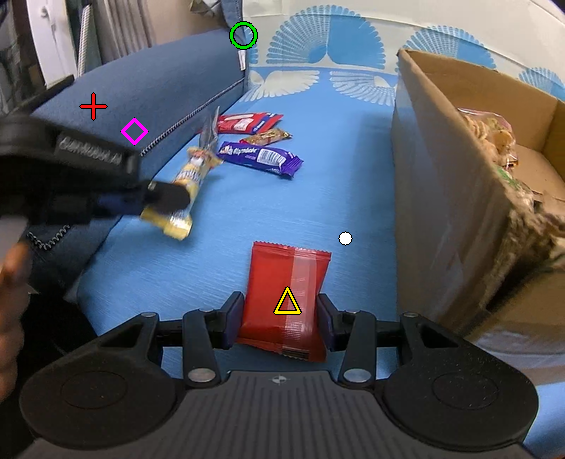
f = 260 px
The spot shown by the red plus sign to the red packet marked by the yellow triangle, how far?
29.2 centimetres
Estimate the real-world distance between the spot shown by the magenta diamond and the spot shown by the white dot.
28.1 centimetres
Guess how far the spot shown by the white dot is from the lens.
21.6 centimetres
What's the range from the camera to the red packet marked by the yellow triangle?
13.3 centimetres
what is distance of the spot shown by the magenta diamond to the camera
27.7 centimetres
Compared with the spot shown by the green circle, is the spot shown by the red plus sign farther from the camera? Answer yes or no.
no
